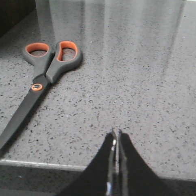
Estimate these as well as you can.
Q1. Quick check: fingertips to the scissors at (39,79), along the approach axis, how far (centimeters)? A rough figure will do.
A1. 9 cm.

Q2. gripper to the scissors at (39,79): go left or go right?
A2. Left.

